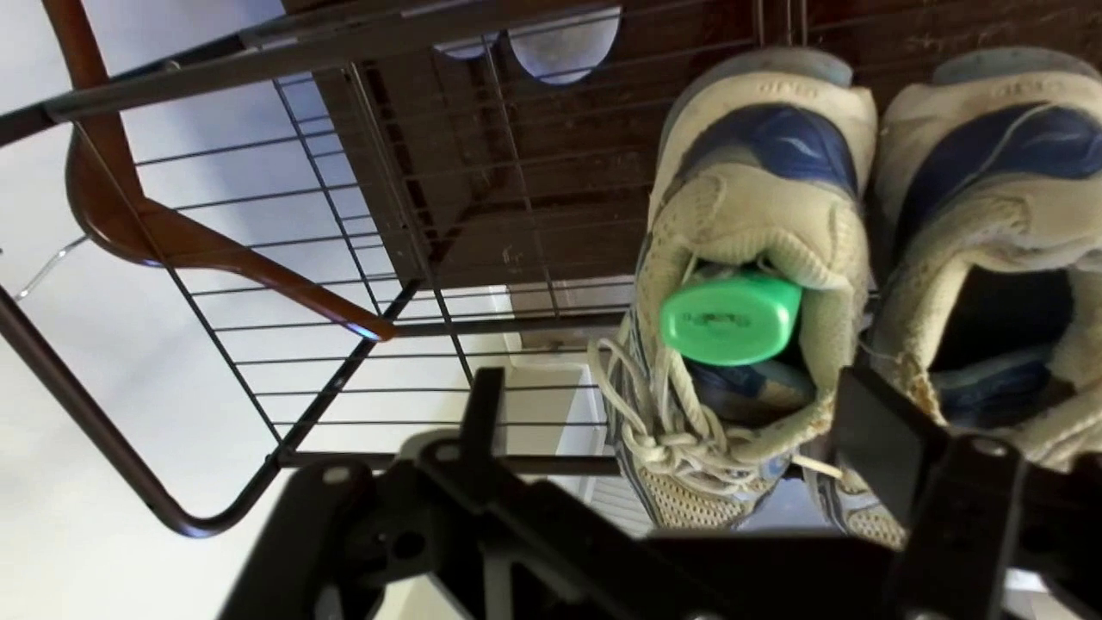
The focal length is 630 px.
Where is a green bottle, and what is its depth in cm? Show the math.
Location: (731, 319)
Endpoints: (659, 317), (797, 317)
Span in pixels = 797 − 659 = 138 px
Real span ≈ 4.1 cm
Depth = focal length × real span / span in pixels = 630 × 4.1 / 138 = 18.7 cm
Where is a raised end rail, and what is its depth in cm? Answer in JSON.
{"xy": [194, 525], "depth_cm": 43.7}
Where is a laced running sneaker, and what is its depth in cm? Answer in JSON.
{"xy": [765, 203], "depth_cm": 19.5}
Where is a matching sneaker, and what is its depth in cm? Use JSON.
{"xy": [1007, 186], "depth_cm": 19.2}
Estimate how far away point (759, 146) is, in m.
0.211
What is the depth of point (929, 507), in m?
0.091
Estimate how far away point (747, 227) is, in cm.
19.5
